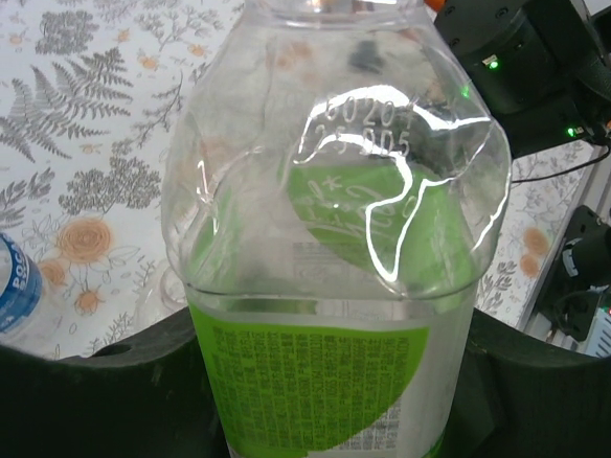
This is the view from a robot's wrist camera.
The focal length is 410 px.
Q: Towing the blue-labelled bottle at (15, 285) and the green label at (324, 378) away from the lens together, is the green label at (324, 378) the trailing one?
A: yes
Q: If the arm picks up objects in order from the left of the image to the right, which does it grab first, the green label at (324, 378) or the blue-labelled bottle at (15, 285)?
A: the blue-labelled bottle
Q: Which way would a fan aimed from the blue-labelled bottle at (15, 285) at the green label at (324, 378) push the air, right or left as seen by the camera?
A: right
